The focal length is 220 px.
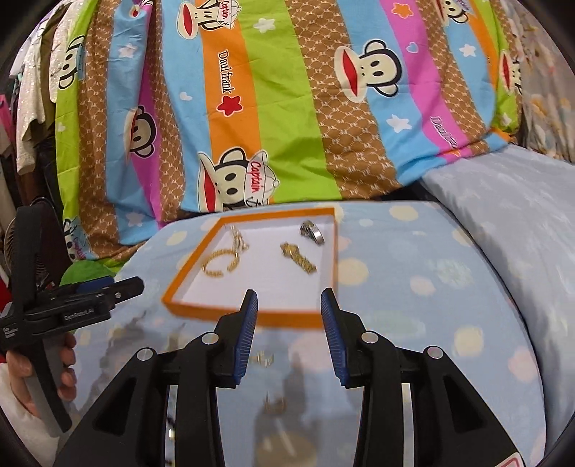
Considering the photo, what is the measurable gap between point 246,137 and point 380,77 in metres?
0.397

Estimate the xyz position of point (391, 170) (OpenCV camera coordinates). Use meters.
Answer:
(0.210, -0.145, 0.407)

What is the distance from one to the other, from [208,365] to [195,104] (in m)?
0.629

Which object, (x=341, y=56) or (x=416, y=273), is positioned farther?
(x=341, y=56)

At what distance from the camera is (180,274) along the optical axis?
0.929ft

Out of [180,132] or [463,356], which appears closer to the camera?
[463,356]

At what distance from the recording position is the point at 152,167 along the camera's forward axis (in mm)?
603

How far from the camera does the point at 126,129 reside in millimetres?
467

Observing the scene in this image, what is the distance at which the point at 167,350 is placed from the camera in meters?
0.215

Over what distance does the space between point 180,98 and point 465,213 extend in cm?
70.4

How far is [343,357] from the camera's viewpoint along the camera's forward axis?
0.070m

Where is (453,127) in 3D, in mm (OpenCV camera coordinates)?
(445, -307, 419)

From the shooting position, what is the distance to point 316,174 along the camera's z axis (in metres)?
0.508

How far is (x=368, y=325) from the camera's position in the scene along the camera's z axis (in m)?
0.201

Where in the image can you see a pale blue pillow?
[503, 223]

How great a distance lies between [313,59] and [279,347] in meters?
0.643

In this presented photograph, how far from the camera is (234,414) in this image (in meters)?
0.149
